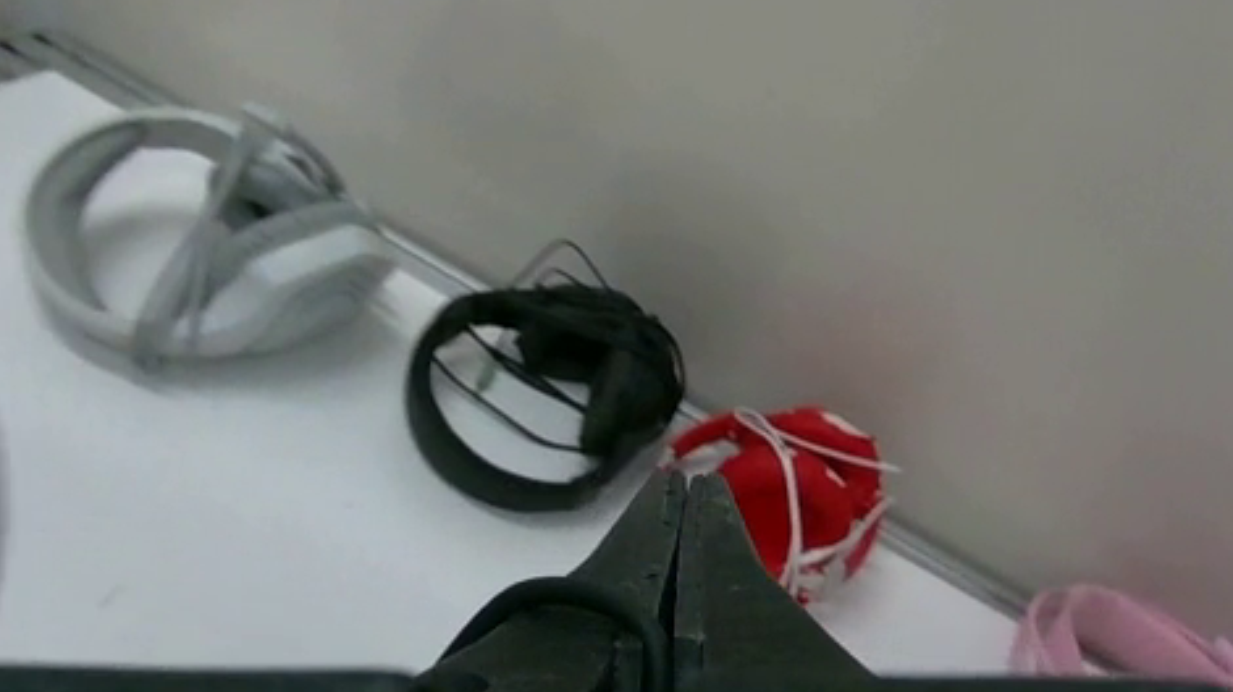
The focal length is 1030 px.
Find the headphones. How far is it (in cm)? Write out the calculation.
Pixel: (279, 226)
Edge pixels: (26, 256), (364, 208)
Size in the image = √((364 − 26)² + (256 − 208)²) = 341 px
Real size ≈ 18.6 cm
Depth = focal length × real size ÷ size in the image = 1030 × 18.6 ÷ 341 = 56.2 cm
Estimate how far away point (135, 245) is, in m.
0.665
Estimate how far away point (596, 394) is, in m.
0.668
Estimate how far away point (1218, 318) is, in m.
0.604
